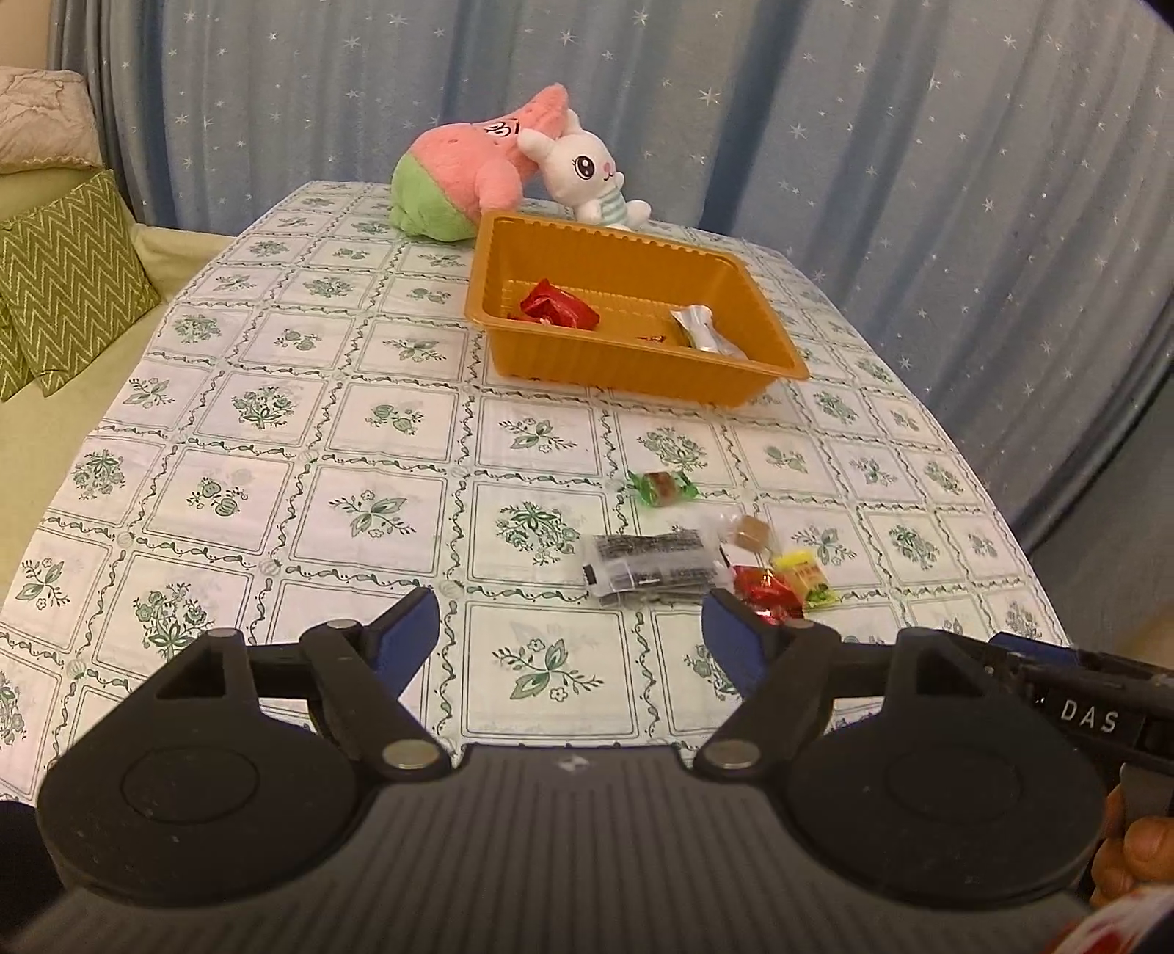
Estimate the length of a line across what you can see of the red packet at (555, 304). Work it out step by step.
True span ≈ 6.8 cm
Endpoints: (524, 297), (599, 314)
Span in pixels = √((599 - 524)² + (314 - 297)²) = 77 px
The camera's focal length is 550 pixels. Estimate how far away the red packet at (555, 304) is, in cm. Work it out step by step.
Distance from the camera = focal length · true span / span in pixels = 550 · 6.8 / 77 = 48.6 cm
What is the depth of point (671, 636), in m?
0.290
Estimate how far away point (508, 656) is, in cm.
26.3
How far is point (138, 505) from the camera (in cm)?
26.1
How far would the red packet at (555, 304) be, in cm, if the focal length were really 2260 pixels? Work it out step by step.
Distance from the camera = focal length · true span / span in pixels = 2260 · 6.8 / 77 = 199.6 cm
